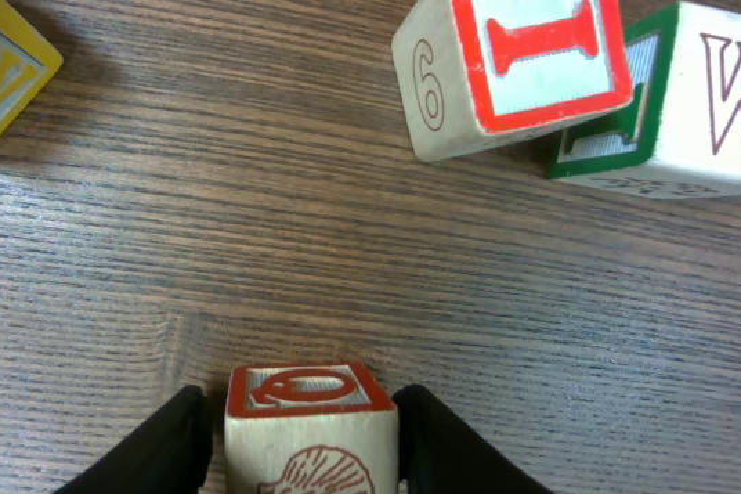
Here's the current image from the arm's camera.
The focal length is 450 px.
how far from the pale wooden cube at pixel (310, 442) are the gripper tips right now
About 2.0 cm
On which side, left or right, of the fingers is the green-trimmed cube at pixel (680, 118)?
Right
in gripper-cam coordinates, is the green-trimmed cube at pixel (680, 118) an up move or a down move?
Up
Estimate the distance from the camera to the green-trimmed cube at pixel (680, 118).
About 8.0 cm
